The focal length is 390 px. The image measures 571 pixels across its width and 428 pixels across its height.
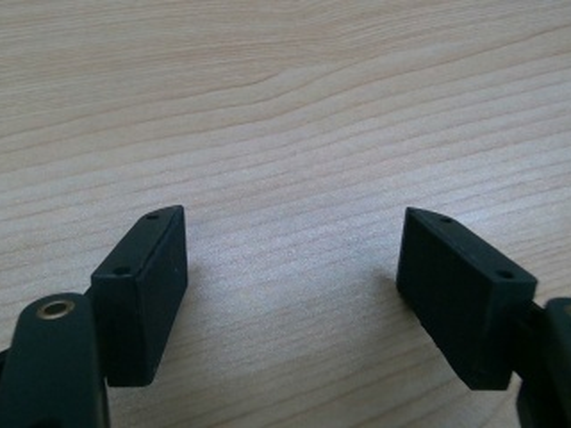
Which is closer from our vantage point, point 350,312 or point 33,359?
point 33,359

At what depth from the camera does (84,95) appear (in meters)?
0.140

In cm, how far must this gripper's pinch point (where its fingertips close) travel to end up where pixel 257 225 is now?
1.2

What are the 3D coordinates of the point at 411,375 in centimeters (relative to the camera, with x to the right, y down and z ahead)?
(3.2, 4.2, 10.2)

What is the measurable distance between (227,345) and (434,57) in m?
0.139

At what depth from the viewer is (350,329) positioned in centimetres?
10.6

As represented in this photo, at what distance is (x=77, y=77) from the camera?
0.144 m

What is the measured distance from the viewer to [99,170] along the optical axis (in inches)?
4.91

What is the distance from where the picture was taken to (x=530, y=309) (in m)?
0.069

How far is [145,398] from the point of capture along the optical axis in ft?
0.308

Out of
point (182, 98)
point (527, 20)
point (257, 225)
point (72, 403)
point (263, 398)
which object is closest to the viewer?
point (72, 403)

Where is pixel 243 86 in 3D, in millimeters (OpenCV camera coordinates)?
(-16, -49, 148)

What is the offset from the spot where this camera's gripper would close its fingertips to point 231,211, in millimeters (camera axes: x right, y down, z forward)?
(-18, -8, 8)

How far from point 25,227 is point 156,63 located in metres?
0.080

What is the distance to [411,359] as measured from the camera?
10.4 centimetres

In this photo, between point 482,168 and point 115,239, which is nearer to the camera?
point 115,239

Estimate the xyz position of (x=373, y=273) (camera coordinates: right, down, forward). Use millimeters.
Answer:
(25, 17, 115)

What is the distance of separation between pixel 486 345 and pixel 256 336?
0.055 m

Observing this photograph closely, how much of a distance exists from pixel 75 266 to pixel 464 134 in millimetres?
137

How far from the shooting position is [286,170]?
5.13 inches

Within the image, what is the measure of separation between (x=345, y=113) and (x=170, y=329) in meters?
0.100

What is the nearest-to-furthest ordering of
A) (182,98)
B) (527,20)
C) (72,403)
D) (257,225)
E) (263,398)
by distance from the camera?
(72,403) < (263,398) < (257,225) < (182,98) < (527,20)

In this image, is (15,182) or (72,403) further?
(15,182)

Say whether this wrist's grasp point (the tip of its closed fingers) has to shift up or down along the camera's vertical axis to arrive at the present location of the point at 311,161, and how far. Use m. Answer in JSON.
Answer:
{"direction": "up", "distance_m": 0.025}

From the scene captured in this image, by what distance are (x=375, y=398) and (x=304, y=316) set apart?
0.087ft

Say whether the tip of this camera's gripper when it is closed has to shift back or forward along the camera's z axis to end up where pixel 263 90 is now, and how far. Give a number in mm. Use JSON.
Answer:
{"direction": "forward", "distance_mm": 33}

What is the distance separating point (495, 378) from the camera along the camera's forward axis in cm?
7.2
